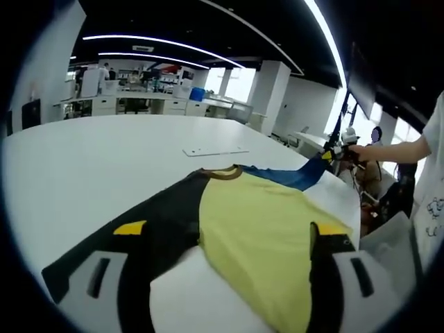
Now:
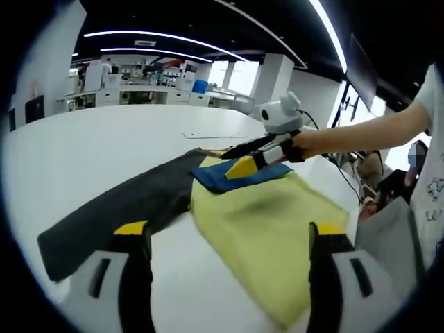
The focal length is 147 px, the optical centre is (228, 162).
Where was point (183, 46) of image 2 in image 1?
[180, 52]
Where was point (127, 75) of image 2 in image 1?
[124, 81]
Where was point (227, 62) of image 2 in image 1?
[223, 69]
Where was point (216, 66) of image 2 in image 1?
[212, 73]
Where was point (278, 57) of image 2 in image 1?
[275, 64]
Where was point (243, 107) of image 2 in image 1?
[239, 115]
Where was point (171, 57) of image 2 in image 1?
[167, 63]
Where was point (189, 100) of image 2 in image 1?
[186, 108]
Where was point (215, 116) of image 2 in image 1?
[214, 128]
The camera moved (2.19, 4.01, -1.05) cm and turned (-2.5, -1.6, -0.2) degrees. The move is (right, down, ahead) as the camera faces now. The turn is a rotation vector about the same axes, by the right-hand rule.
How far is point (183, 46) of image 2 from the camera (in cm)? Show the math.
In image 1: (180, 52)
Lens distortion: too large to triangulate
Estimated depth ≈ 481.6 cm
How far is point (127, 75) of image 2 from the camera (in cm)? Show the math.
In image 1: (124, 81)
Lens distortion: too large to triangulate
Estimated depth ≈ 393.0 cm
